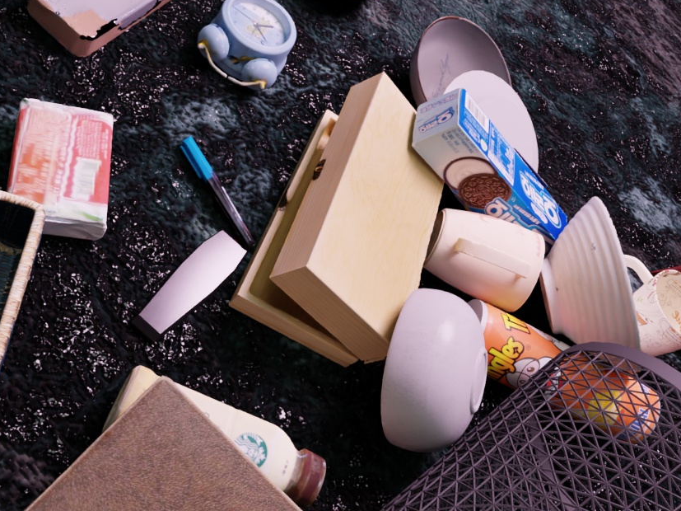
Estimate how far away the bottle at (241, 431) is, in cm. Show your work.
Edge pixels: (116, 397), (324, 477)
Actual size across the line of sight ~ 16.5 cm
Apparent size = sqrt((324 - 116)**2 + (477 - 397)**2) = 223 px
Focal length ~ 760 px
Depth = focal length * actual size / apparent size = 760 * 16.5 / 223 = 56.2 cm
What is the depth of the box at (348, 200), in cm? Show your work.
Edge pixels: (406, 98), (289, 338)
Actual size across the line of sight ~ 25.3 cm
Apparent size = sqrt((406 - 289)**2 + (338 - 98)**2) = 267 px
Depth = focal length * actual size / apparent size = 760 * 25.3 / 267 = 72.0 cm
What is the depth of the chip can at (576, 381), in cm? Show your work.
Edge pixels: (474, 311), (660, 400)
Actual size across the line of sight ~ 20.1 cm
Apparent size = sqrt((660 - 474)**2 + (400 - 311)**2) = 206 px
Depth = focal length * actual size / apparent size = 760 * 20.1 / 206 = 74.2 cm
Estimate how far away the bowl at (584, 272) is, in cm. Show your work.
Edge pixels: (594, 197), (623, 346)
Actual size across the line of sight ~ 15.1 cm
Apparent size = sqrt((623 - 594)**2 + (346 - 197)**2) = 152 px
Depth = focal length * actual size / apparent size = 760 * 15.1 / 152 = 75.5 cm
